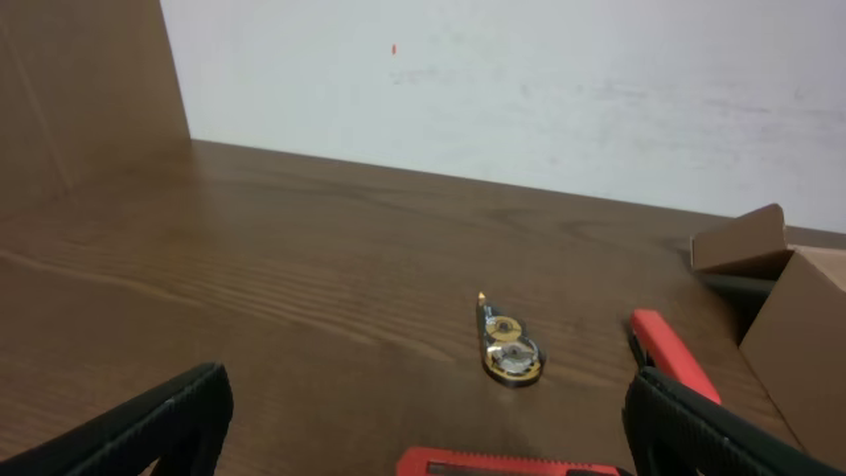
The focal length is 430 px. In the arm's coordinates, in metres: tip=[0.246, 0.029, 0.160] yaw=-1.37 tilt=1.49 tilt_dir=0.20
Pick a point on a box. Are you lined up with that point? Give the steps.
Box: at (795, 339)
Where the gripper would land if lowered straight down: below the picture
Gap right in the picture ≈ 0.264 m
Gap up in the picture ≈ 0.155 m
Picture right, in the arm's axes = (cos(yaw), sin(yaw)) = (cos(-1.37), sin(-1.37)) = (0.199, -0.980)
Picture up, in the arm's axes = (-sin(yaw), cos(yaw)) = (0.980, 0.199)
Move = gap right × picture right + gap up × picture up = 0.264 × (0.199, -0.980) + 0.155 × (0.980, 0.199) = (0.204, -0.228) m
Goal = tip + move = (0.246, 0.029) + (0.204, -0.228) = (0.450, -0.199) m
Length of the move = √(0.204² + (-0.228)²) = 0.306 m
Lined up (within 0.02 m)? 0.306 ≥ 0.02, so no
